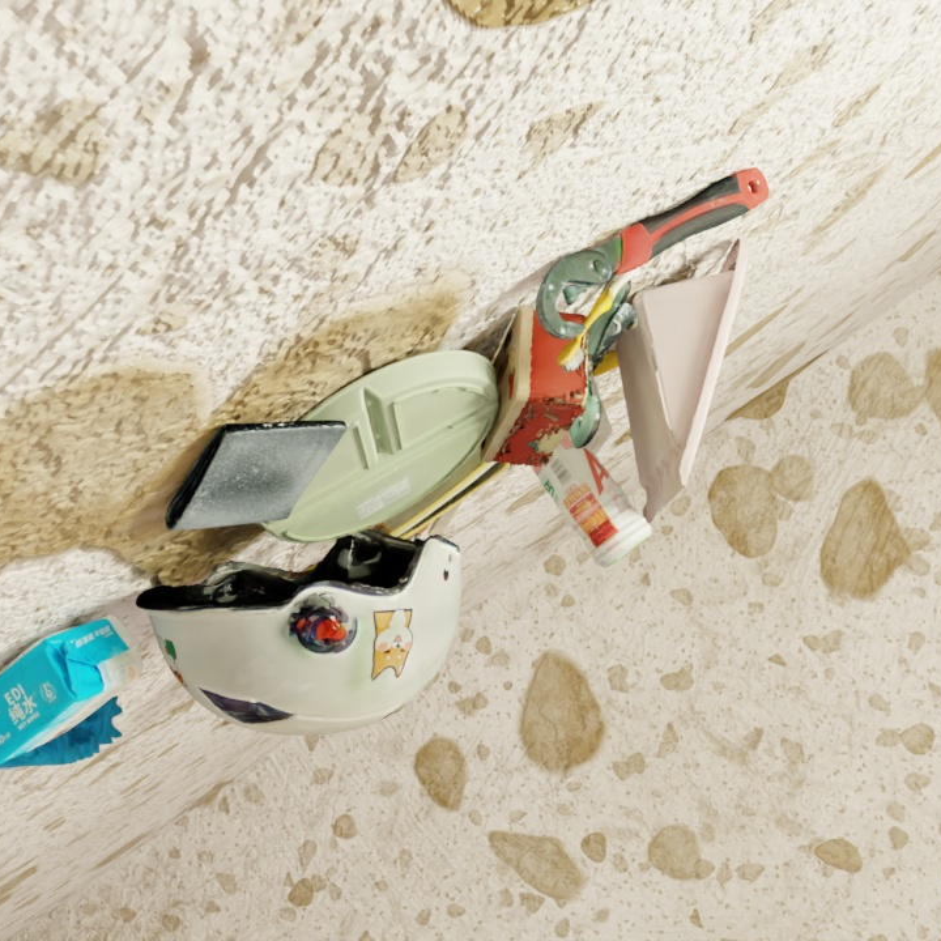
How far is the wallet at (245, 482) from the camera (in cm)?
83.8
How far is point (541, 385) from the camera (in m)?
0.98
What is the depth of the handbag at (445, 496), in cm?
125.2
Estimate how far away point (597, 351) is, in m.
1.04
